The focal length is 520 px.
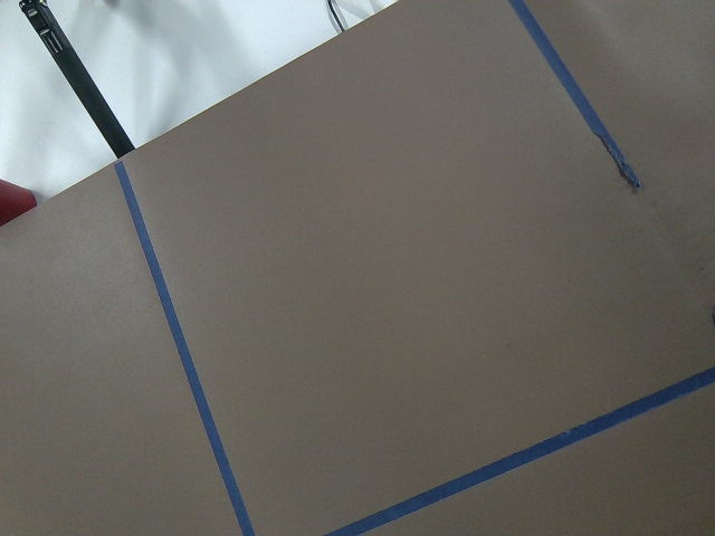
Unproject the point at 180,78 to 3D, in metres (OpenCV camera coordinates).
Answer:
(-0.220, -0.238, 0.642)

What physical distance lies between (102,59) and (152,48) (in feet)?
0.247

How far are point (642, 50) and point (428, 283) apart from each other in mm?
259

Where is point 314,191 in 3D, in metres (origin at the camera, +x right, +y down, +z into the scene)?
(-0.039, -0.072, 0.470)

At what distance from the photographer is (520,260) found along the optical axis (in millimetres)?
420

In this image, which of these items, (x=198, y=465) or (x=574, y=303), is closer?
(x=574, y=303)

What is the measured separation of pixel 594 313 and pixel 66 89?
0.687 meters

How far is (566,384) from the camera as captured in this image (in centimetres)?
39.8

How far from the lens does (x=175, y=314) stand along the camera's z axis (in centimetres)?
48.1

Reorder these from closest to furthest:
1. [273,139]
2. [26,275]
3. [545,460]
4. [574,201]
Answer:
[545,460] → [574,201] → [273,139] → [26,275]

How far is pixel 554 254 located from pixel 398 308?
13.3 centimetres

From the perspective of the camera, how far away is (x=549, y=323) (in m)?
0.408

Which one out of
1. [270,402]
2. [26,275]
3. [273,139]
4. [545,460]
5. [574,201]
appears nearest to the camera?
[545,460]

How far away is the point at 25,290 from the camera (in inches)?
20.56

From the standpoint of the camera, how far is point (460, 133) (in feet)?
1.471

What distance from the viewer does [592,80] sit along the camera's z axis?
43.0 cm

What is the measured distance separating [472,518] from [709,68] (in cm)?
40.1

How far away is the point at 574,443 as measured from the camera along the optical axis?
39.0cm

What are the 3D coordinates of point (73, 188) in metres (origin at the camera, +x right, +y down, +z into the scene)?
(-0.290, -0.085, 0.529)

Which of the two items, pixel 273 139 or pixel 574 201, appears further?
pixel 273 139

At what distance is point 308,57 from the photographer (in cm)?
49.3

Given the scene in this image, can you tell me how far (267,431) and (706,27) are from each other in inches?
19.35

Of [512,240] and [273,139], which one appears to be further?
[273,139]
